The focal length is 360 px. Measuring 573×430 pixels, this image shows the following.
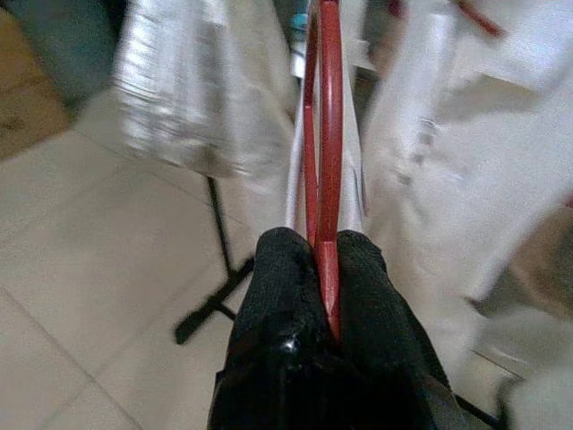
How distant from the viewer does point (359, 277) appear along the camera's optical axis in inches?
2.81

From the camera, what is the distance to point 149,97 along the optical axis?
0.357 meters

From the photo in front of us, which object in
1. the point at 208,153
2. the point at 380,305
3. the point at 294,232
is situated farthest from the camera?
the point at 208,153

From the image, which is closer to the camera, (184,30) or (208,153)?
(184,30)

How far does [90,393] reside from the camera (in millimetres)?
758

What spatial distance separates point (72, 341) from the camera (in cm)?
83.1

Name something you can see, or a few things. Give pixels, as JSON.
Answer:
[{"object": "red hanger", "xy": [324, 135]}]

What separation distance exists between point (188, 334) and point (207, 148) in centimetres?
55.4

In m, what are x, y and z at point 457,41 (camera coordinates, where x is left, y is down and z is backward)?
(-0.123, -0.120, -0.260)

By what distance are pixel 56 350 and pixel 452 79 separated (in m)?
0.940

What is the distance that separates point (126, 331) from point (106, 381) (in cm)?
10.7

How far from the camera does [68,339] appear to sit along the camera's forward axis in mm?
835

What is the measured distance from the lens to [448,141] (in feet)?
0.934

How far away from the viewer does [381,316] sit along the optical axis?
0.062 m

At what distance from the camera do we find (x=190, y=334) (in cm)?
81.4

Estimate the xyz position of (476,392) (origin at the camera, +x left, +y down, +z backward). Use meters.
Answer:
(-0.421, 0.402, -0.794)

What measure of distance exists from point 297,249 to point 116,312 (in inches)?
36.40

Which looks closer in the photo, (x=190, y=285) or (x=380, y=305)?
(x=380, y=305)
